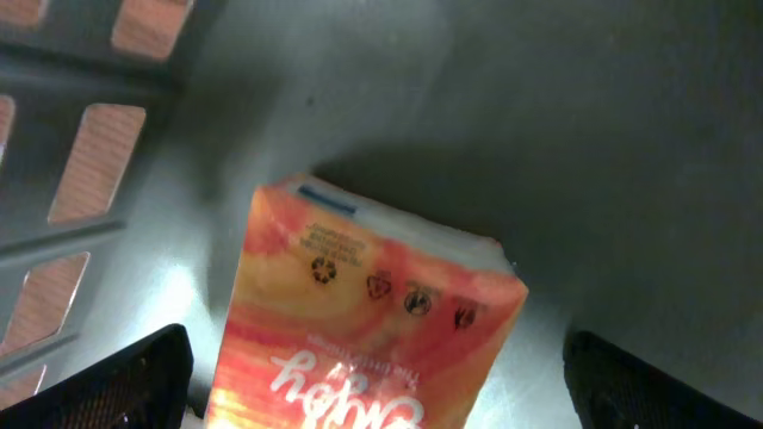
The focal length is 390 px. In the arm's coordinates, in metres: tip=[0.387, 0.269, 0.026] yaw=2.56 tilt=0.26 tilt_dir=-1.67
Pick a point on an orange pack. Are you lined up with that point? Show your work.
Orange pack: at (379, 296)
Where the gripper would land: (380, 351)
Gap right in the picture ≈ 0.003 m
Gap up in the picture ≈ 0.026 m
Picture right, in the arm's axes = (cos(yaw), sin(yaw)) = (cos(2.56), sin(2.56)) = (-0.836, 0.549)
Picture up, in the arm's axes = (-sin(yaw), cos(yaw)) = (-0.549, -0.836)
Move = gap right × picture right + gap up × picture up = 0.003 × (-0.836, 0.549) + 0.026 × (-0.549, -0.836) = (-0.017, -0.020) m
New position = tip + move = (0.387, 0.269) + (-0.017, -0.020) = (0.370, 0.249) m
Distance to move = √((-0.017)² + (-0.020)²) = 0.026 m
Lined up (within 0.02 m)? 0.026 ≥ 0.02, so no
